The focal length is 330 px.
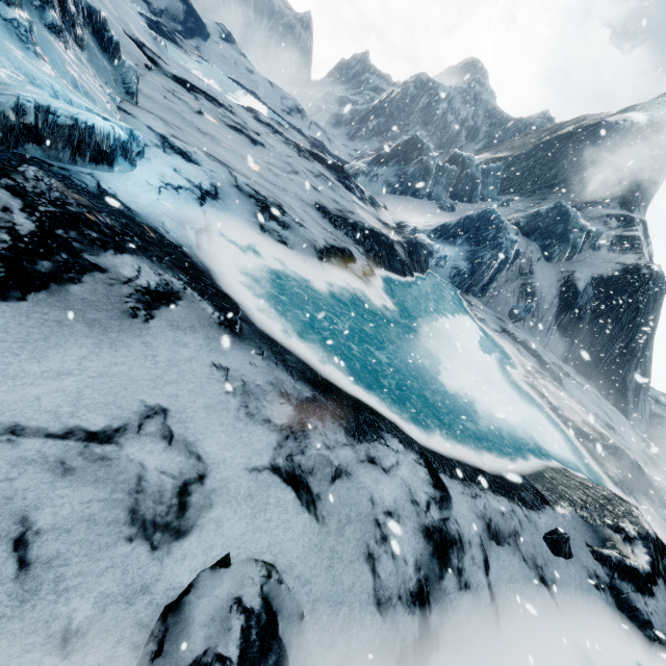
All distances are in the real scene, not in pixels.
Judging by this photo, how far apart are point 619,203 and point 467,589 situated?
1880 inches

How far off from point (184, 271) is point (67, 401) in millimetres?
2660

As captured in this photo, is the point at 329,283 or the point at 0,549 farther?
the point at 329,283

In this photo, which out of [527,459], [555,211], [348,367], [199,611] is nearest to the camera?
[199,611]

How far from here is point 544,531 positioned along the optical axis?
595 centimetres

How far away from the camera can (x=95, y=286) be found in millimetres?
3482

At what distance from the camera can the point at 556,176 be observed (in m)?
41.1

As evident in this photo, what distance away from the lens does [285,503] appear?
10.6 ft

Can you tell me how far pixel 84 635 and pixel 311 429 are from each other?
8.05ft

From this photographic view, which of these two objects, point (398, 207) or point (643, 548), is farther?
point (398, 207)

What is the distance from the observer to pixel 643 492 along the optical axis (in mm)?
12031

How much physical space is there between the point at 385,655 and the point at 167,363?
3.48 metres

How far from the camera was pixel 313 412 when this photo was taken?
4.29 meters

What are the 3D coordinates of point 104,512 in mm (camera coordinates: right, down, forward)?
(-1632, 1282, 2379)

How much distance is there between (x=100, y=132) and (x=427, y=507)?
791 centimetres

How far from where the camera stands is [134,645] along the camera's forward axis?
2.14 metres

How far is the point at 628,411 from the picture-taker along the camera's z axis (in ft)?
89.2

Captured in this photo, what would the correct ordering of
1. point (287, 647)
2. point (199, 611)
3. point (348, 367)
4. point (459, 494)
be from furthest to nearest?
point (348, 367)
point (459, 494)
point (287, 647)
point (199, 611)

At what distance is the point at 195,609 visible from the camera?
239 cm

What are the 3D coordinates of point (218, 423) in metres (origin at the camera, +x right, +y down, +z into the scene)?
(-1.16, 0.91, 3.37)

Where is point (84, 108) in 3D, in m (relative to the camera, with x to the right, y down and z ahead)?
(-4.67, -4.22, 6.27)

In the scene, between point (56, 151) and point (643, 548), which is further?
point (643, 548)

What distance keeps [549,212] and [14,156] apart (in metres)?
36.0
